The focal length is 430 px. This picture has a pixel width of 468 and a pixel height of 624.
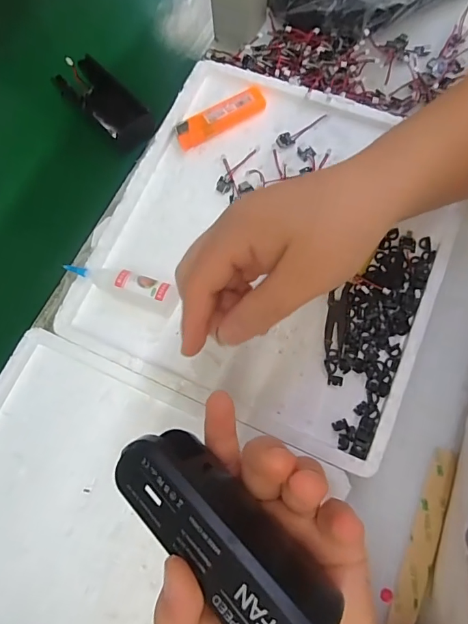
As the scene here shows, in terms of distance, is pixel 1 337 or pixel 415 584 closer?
pixel 415 584

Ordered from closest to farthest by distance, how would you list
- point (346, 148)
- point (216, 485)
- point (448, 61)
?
point (216, 485) → point (346, 148) → point (448, 61)

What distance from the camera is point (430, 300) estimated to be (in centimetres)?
31.2

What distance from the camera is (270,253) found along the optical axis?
0.205m

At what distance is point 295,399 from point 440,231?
0.169m

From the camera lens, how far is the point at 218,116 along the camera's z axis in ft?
1.163

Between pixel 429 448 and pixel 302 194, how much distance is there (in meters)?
0.215

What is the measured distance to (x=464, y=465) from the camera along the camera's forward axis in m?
0.290

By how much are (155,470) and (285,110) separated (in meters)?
0.305

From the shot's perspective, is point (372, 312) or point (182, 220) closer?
point (372, 312)

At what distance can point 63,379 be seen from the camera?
315mm

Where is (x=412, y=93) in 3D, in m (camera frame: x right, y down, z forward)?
(0.159, -0.195, 0.377)

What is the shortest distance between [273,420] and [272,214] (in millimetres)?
159

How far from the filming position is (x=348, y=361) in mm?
308

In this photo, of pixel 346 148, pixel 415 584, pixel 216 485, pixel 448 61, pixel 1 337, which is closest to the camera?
pixel 216 485

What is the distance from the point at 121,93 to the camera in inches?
15.24

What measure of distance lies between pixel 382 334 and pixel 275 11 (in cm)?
33.2

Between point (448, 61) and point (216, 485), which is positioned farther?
point (448, 61)

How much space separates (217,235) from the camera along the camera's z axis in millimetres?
211

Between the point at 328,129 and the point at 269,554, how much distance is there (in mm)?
314

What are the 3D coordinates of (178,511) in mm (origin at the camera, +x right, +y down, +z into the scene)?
(-23, 81, 178)

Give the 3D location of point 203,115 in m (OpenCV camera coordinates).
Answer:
(-0.026, -0.165, 0.352)

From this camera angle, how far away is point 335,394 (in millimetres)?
306
